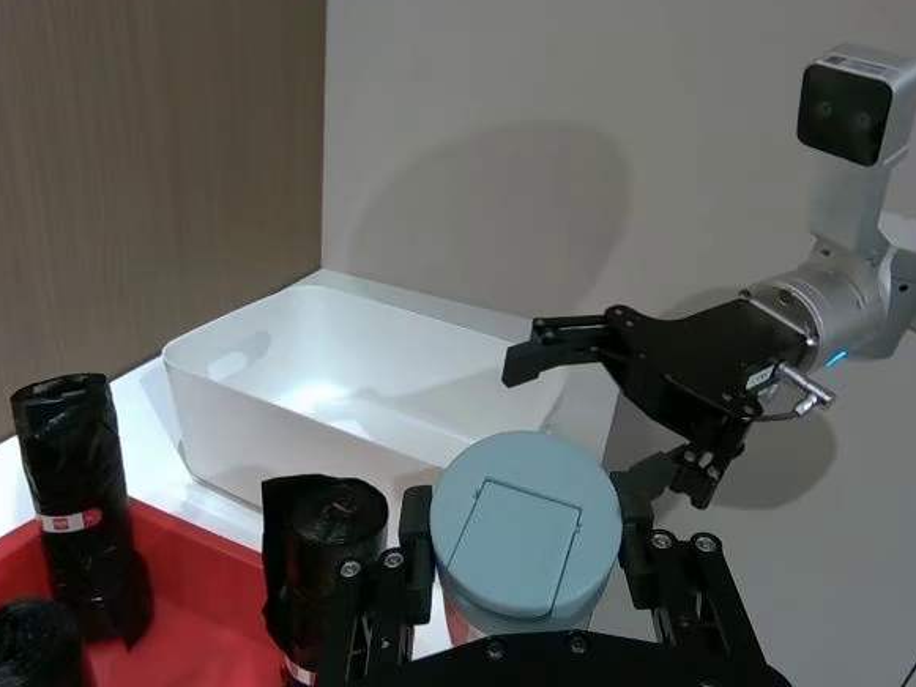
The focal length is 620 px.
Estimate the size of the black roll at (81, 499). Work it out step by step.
Actual span ≈ 15.5 cm
Opposite edges: (56, 379), (111, 636)
Span in the image = √((111 - 56)² + (636 - 379)²) = 263 px
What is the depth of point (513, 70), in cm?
76.0
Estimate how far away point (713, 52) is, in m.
0.681
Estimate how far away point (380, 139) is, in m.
0.853
